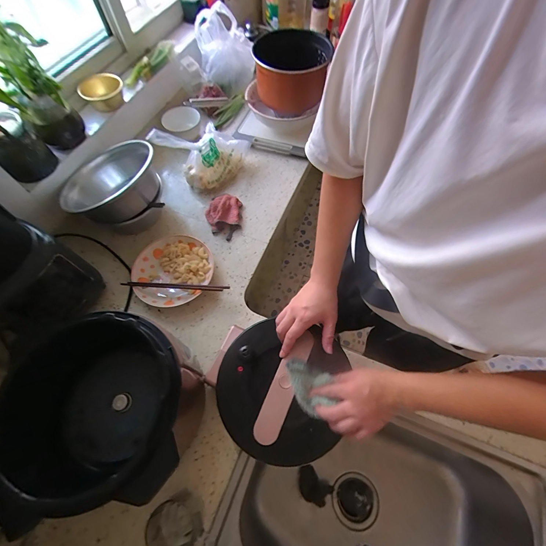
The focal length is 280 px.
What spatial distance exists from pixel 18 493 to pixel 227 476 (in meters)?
0.31

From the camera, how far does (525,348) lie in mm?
289

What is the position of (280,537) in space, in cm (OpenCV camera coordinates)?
(1.5, 57.2, 60.5)

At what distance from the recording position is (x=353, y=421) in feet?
1.48

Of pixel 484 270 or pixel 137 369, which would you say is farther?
pixel 137 369

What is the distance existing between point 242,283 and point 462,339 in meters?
0.47

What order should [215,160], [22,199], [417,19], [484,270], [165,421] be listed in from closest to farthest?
1. [417,19]
2. [484,270]
3. [165,421]
4. [22,199]
5. [215,160]

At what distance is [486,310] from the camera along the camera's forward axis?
0.989 feet

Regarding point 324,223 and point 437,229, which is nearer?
point 437,229

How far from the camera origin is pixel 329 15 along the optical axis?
1.02m

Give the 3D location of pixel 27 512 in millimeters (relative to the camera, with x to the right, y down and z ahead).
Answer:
(-297, 289, 339)

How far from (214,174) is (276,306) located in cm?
80.6

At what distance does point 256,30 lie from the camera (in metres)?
1.08

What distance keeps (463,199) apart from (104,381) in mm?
609

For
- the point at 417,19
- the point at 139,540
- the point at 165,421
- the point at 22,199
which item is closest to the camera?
the point at 417,19

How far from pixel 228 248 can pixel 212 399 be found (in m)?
0.37

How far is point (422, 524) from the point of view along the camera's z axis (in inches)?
24.53

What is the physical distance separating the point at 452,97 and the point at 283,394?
474mm

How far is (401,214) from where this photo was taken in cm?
33.7

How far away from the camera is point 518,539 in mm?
475

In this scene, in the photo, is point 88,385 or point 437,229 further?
point 88,385

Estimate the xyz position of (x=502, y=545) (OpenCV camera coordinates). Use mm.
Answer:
(394, 468, 479)

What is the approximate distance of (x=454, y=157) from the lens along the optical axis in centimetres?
24.2
